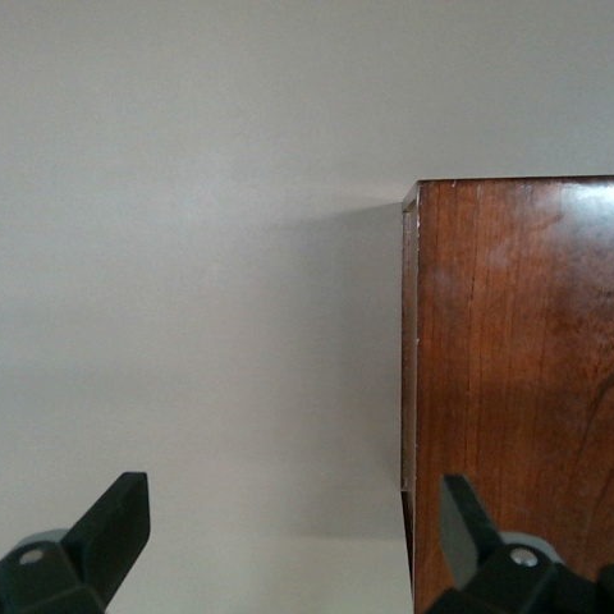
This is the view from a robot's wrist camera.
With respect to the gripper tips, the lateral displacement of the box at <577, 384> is 19.0 centimeters right.
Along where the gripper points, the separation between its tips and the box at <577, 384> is 18.8 centimeters.
